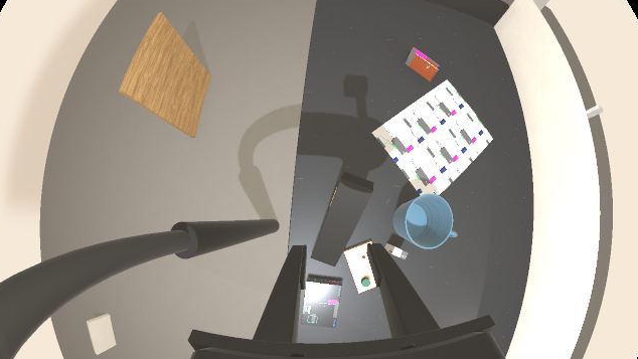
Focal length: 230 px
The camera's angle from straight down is 9 deg.
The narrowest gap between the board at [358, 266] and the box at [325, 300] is 3 centimetres.
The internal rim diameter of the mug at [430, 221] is 9 centimetres.
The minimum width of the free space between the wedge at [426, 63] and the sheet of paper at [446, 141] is 2 centimetres.
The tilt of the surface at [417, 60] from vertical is 0 deg.
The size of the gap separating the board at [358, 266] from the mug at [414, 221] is 6 centimetres.
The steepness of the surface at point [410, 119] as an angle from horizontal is 0 deg.
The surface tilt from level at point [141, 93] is 90 deg.
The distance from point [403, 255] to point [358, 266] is 10 centimetres.
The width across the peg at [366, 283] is 2 centimetres.
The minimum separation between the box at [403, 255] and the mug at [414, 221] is 2 centimetres.
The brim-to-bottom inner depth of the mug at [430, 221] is 10 centimetres.
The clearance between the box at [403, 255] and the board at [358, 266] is 2 centimetres.
